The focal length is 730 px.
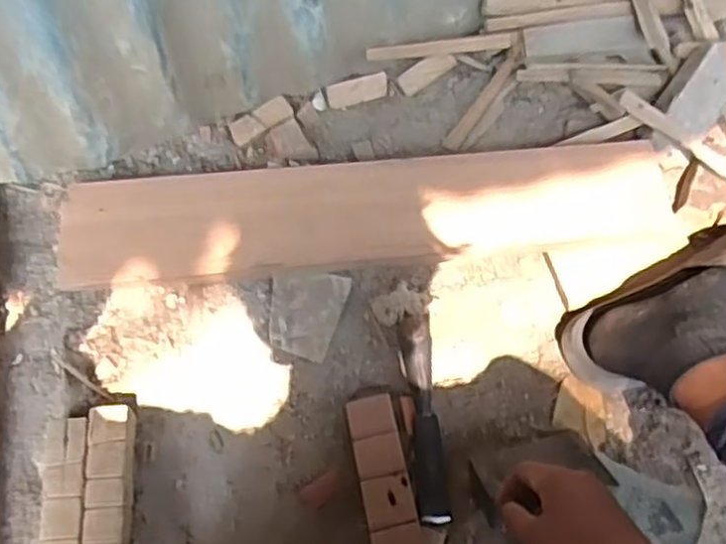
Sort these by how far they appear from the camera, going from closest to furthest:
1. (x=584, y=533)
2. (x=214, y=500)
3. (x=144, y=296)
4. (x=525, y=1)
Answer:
(x=584, y=533), (x=214, y=500), (x=144, y=296), (x=525, y=1)

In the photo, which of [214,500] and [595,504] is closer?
[595,504]

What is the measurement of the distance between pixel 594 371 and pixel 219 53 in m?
0.464

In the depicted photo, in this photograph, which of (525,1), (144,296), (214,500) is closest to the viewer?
(214,500)

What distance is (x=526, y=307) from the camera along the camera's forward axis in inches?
28.01

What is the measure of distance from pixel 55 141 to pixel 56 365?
0.213 m

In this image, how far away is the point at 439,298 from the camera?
0.706 metres

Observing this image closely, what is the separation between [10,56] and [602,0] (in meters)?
0.584

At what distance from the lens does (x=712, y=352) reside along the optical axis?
22.08 inches

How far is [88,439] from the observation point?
592 millimetres

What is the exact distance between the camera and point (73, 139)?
69.5 cm

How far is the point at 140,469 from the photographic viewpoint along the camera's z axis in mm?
624

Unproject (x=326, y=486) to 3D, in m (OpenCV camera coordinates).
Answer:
(-0.031, 0.183, 0.621)

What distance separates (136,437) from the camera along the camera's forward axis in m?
0.630

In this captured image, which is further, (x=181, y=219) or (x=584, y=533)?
(x=181, y=219)

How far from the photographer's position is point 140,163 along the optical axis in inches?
29.27

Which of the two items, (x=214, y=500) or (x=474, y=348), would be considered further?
(x=474, y=348)

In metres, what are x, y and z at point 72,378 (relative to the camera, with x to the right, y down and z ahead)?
(-0.255, 0.094, 0.644)

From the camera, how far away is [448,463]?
62.6cm

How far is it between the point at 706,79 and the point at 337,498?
0.560 meters

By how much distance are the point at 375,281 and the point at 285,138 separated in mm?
175

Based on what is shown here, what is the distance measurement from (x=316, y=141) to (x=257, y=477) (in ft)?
1.131

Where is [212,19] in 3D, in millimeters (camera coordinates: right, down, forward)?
(-140, -234, 677)
